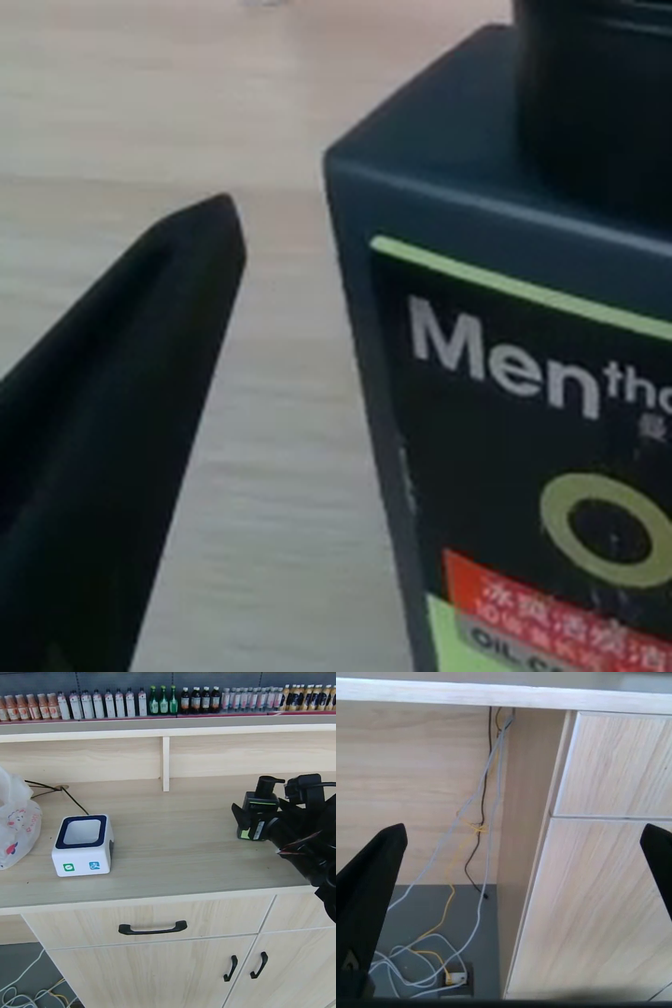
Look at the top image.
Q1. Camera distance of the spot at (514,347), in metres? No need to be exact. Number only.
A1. 0.09

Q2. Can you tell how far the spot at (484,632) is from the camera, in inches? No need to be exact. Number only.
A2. 5

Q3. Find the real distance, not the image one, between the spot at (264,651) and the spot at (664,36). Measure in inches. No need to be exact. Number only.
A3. 5

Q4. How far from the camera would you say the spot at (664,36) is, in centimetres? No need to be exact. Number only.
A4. 7

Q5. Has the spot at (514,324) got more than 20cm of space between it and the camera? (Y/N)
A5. N

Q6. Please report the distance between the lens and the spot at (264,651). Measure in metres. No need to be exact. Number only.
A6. 0.18

